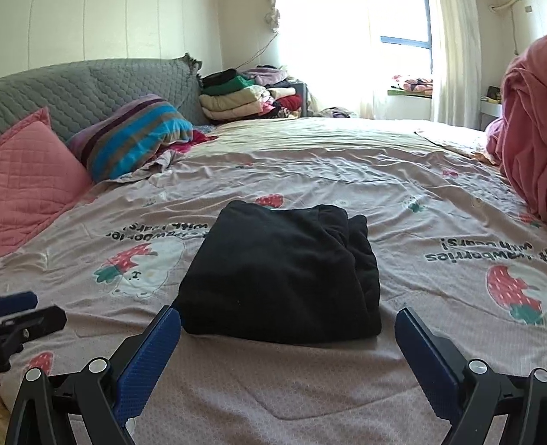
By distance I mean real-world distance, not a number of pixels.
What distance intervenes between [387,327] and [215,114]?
200.0 cm

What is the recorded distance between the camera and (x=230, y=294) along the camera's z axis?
0.745 ft

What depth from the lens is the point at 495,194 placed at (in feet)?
1.571

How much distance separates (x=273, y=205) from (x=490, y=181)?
0.591 m

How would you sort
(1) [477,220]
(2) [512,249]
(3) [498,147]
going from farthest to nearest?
(3) [498,147] > (1) [477,220] > (2) [512,249]

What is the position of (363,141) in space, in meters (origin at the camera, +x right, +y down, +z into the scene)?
(0.350, -0.324, 0.979)

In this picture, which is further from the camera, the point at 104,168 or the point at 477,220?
the point at 104,168

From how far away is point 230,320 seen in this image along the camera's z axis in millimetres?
219

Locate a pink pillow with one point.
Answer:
(8, 194)

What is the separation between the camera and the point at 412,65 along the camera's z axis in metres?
2.370

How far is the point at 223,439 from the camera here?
143 mm

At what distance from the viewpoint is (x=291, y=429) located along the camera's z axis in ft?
0.486

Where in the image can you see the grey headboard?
(73, 90)

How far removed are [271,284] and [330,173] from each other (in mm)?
464

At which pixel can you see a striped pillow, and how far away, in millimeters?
(134,138), 870 millimeters

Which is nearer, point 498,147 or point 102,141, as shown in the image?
point 498,147

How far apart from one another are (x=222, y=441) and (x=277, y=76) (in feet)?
8.510

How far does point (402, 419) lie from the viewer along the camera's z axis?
0.449 ft

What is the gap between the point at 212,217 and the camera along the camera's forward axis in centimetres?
48.8

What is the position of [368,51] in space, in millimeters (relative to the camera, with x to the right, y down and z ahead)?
(970, -1824, 2263)
